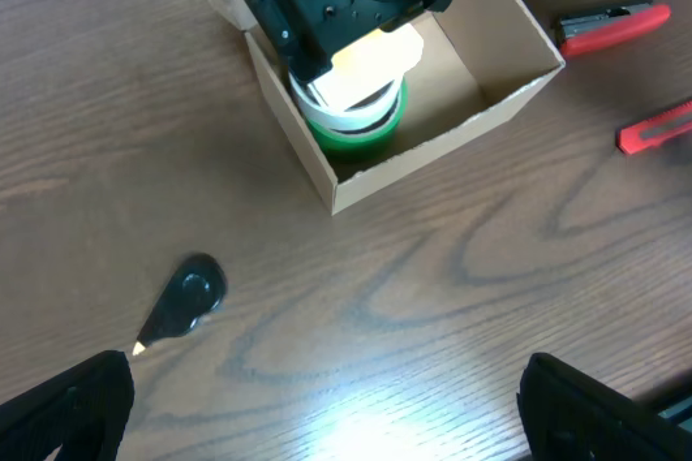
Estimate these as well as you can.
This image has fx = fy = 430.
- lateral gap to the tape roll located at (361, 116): 2.9 cm right
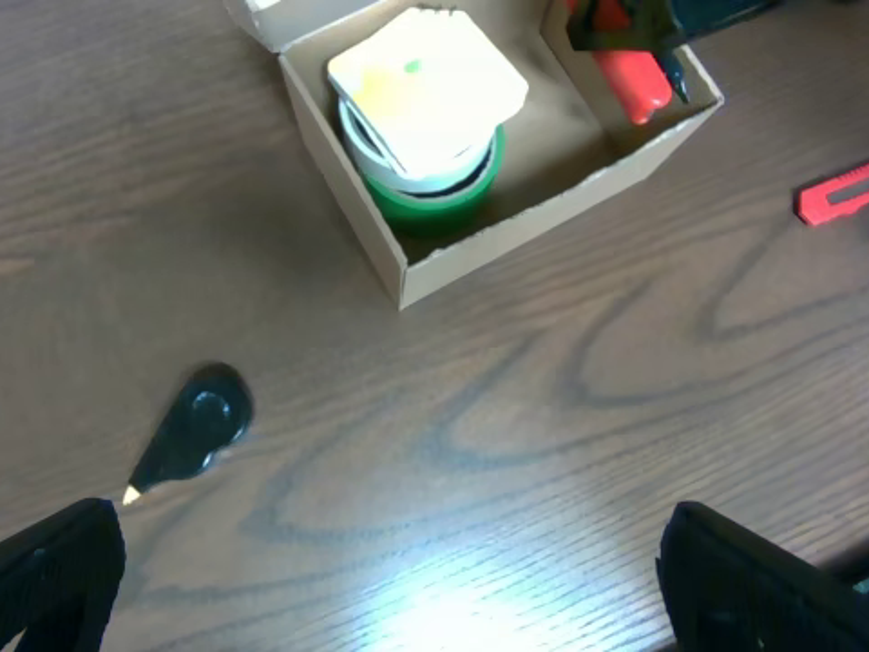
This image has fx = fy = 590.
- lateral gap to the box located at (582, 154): 13.3 cm right
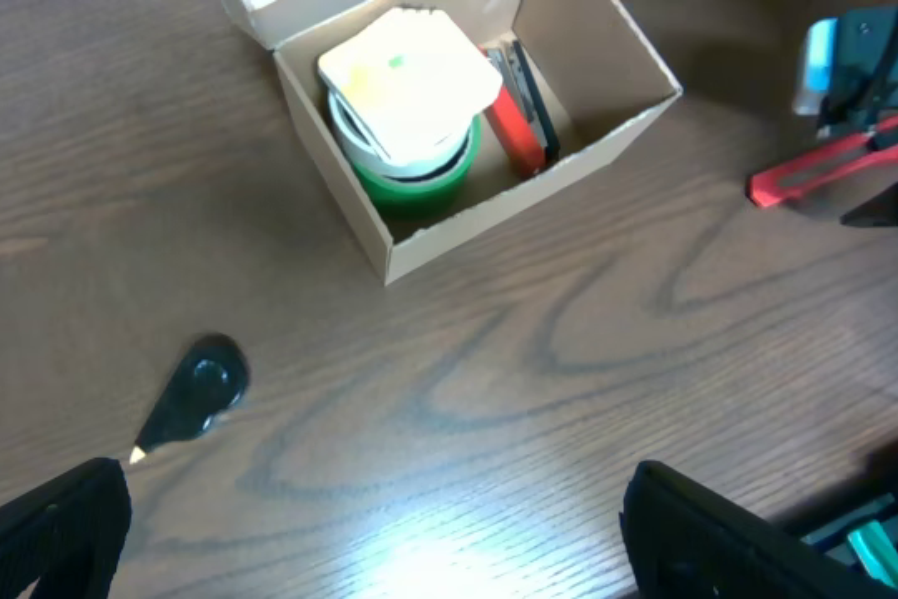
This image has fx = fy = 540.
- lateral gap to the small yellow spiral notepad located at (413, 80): 2.4 cm right
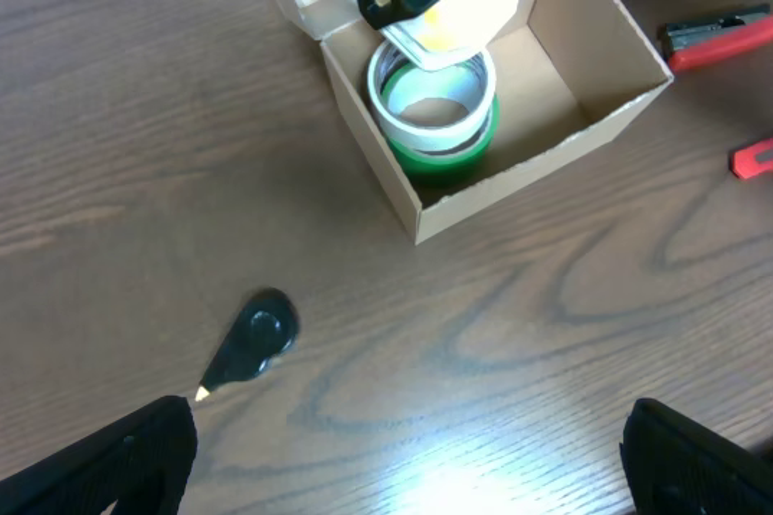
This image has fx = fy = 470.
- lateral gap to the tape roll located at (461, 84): 4.4 cm right
